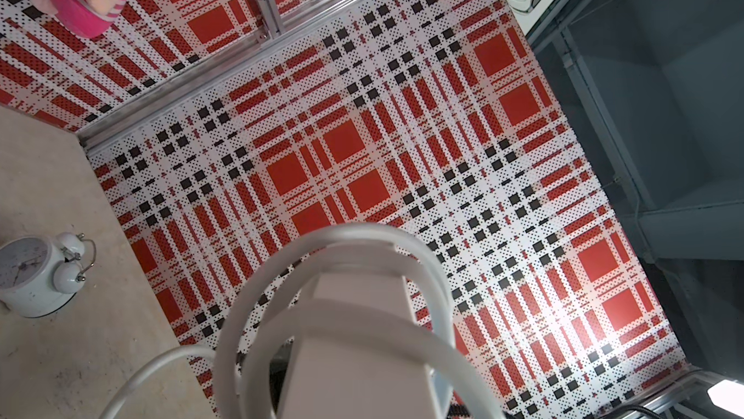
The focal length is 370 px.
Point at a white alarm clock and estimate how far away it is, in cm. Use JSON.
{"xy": [32, 274], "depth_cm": 41.0}
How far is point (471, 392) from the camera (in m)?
0.087
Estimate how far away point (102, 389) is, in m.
0.511
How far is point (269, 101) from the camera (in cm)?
81.1
